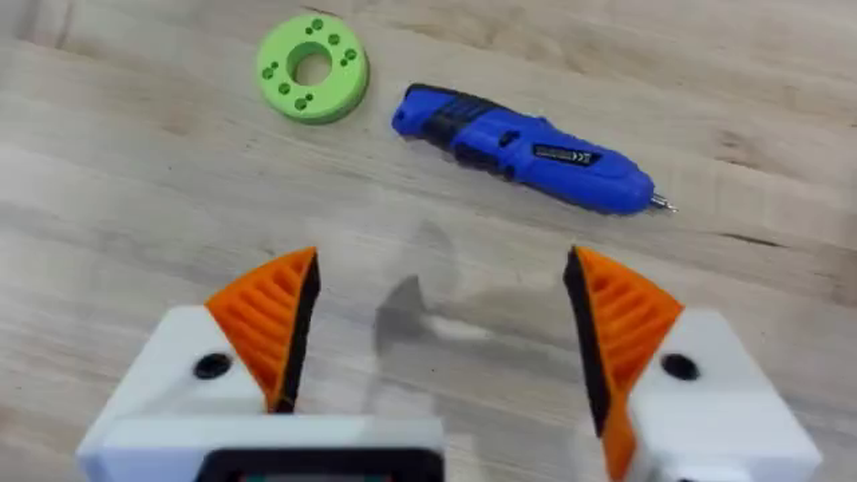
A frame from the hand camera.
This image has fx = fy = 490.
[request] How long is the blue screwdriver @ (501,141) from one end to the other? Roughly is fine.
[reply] 9 inches
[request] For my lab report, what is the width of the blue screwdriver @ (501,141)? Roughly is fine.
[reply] 2 inches
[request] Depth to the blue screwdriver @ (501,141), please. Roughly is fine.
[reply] 14 inches
